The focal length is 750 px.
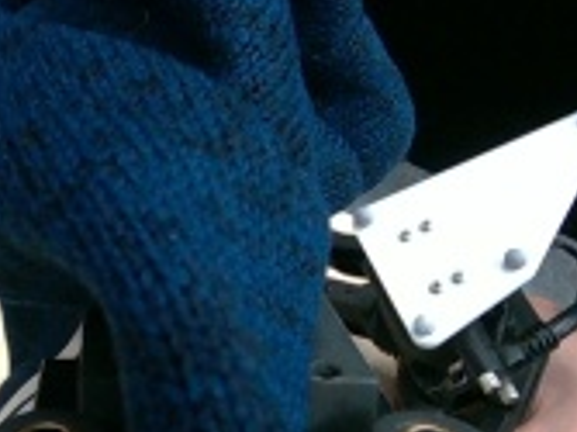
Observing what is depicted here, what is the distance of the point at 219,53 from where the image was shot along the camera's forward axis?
0.089 metres

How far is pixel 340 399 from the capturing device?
3.31 inches

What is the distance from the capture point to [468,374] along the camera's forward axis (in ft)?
0.871

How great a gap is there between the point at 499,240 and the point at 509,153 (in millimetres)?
27

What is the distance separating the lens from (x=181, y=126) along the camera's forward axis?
0.078 metres

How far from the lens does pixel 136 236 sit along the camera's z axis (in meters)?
0.071

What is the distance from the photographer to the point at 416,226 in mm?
250

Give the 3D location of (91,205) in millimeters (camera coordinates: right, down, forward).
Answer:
(-19, -1, 72)

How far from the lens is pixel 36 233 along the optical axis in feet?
0.242

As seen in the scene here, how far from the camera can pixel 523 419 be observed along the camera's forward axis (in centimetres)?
29.3

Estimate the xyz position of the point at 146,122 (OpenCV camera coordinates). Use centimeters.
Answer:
(-1.5, -1.0, 7.7)

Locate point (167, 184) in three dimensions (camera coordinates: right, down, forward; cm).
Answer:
(-1.2, -0.3, 7.4)

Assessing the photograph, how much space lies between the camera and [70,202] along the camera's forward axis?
2.86 inches
